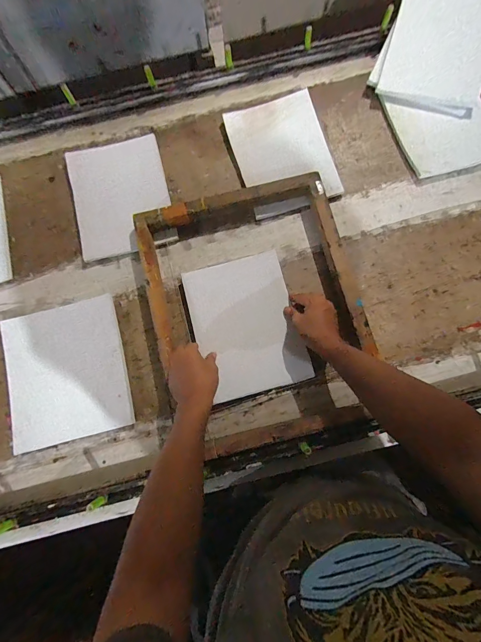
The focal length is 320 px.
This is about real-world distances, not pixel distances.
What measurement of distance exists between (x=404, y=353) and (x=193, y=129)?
26.78 inches

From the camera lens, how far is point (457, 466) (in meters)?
0.376

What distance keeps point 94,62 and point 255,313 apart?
0.939 metres

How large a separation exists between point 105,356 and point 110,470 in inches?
8.55

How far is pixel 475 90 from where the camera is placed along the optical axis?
0.680 m

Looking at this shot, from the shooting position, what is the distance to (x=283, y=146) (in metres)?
0.714

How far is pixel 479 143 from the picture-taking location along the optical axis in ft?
2.273

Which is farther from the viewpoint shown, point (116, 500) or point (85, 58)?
point (85, 58)

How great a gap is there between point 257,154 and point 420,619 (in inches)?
30.18

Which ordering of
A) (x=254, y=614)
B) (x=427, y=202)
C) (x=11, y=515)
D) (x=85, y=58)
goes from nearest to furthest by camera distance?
(x=254, y=614)
(x=11, y=515)
(x=427, y=202)
(x=85, y=58)

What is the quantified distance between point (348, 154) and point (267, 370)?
20.17 inches

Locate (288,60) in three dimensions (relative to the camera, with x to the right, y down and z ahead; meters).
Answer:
(0.112, -0.608, 0.746)

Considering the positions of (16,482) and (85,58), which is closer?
(16,482)

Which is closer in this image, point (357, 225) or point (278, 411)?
point (278, 411)

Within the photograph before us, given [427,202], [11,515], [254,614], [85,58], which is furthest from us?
[85,58]

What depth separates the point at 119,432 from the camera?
0.627 m

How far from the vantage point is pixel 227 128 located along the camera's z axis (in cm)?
72.2

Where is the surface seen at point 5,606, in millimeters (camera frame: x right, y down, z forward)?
(-701, 849, 954)

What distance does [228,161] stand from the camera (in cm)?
72.6

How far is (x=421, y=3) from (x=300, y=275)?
25.05 inches

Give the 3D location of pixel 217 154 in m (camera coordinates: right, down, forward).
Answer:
(-0.053, -0.380, 0.733)

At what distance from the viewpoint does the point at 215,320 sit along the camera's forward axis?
25.30 inches

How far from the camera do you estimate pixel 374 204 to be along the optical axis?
69.4cm
